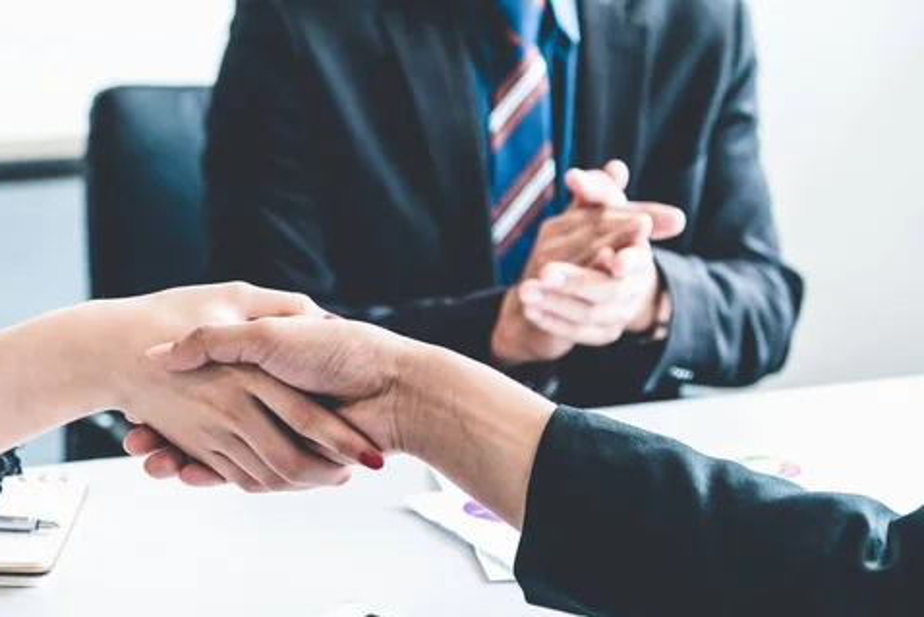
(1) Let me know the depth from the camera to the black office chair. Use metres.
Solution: Looks like 1.88 m.
